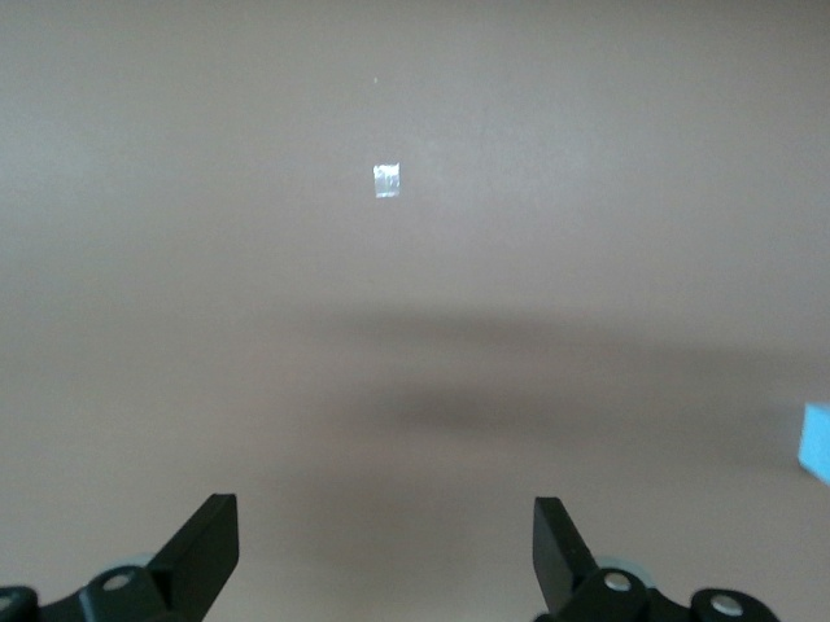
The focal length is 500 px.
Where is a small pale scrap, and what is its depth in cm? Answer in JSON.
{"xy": [387, 174], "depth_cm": 48.5}
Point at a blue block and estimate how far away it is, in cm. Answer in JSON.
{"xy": [811, 452], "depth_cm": 49.4}
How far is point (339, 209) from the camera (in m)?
0.499
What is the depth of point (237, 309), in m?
0.532
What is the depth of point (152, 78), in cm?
49.1
